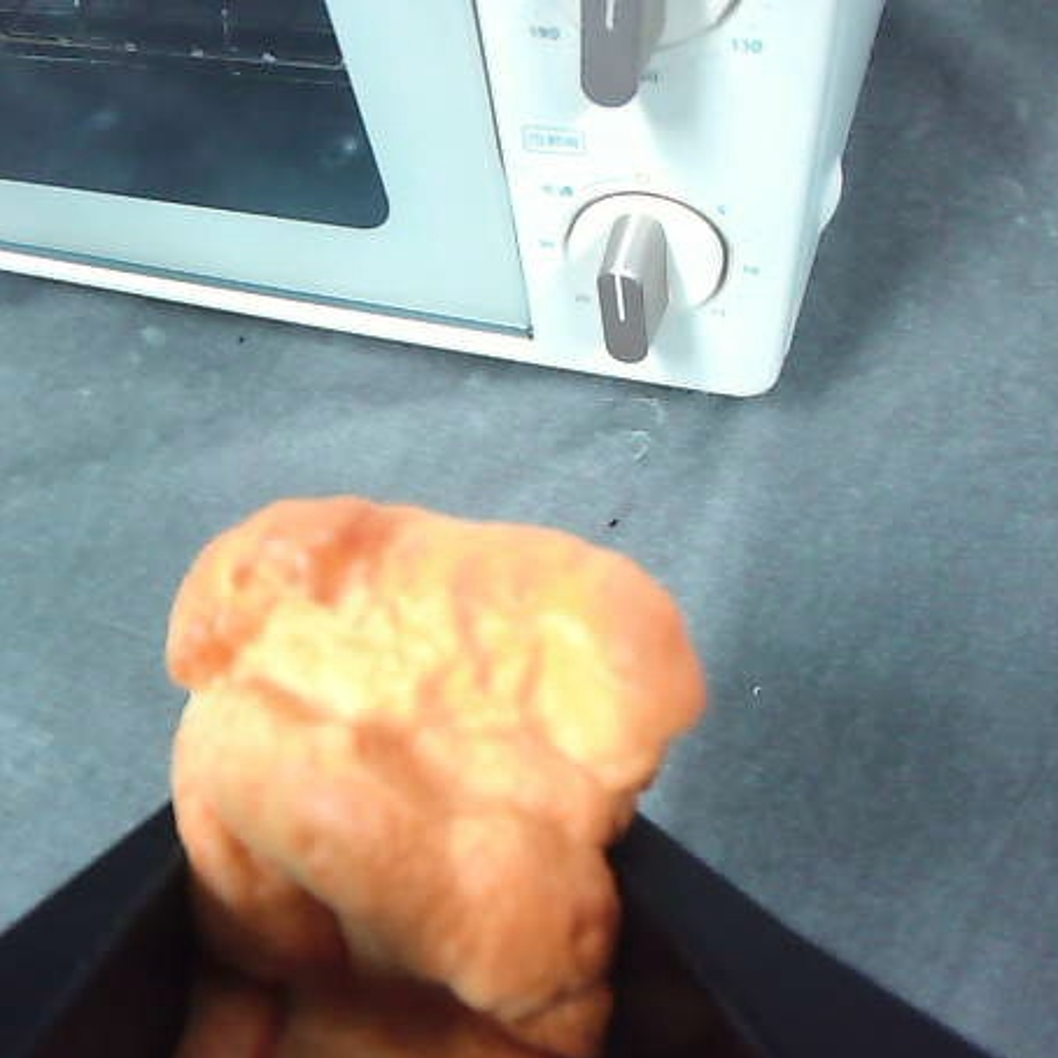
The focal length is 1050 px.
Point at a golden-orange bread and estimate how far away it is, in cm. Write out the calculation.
Location: (429, 725)
Edge pixels: (353, 971), (474, 525)
Size in the image = sqrt((474 - 353)^2 + (971 - 525)^2) = 462 px
Physical size: about 4.0 cm
Depth = focal length * physical size / size in the image = 1050 * 4.0 / 462 = 9.1 cm
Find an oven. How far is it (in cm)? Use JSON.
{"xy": [208, 138], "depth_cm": 38.4}
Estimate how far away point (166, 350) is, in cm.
36.9
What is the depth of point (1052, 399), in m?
0.287
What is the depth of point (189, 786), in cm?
9.1
